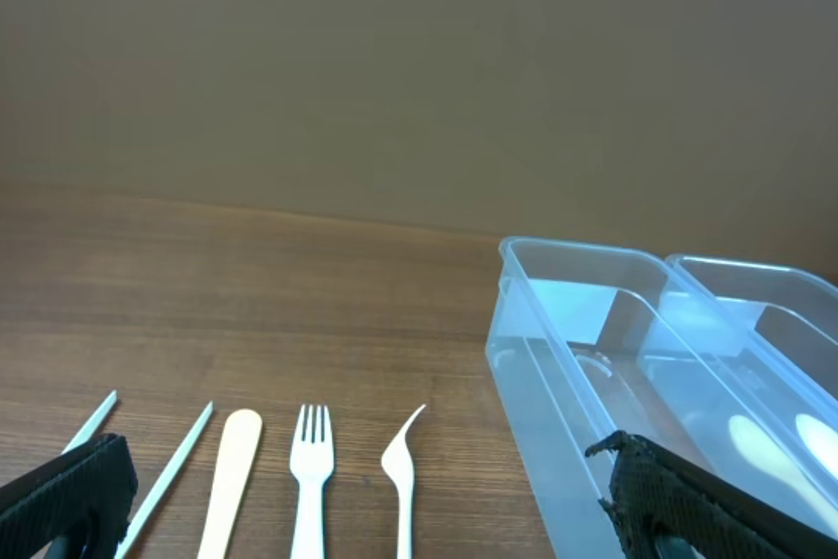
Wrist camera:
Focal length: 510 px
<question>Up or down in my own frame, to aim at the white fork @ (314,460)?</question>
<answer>down</answer>
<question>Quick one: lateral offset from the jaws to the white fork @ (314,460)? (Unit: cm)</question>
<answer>left by 4</answer>
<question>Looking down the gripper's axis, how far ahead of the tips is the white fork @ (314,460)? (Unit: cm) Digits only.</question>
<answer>15</answer>
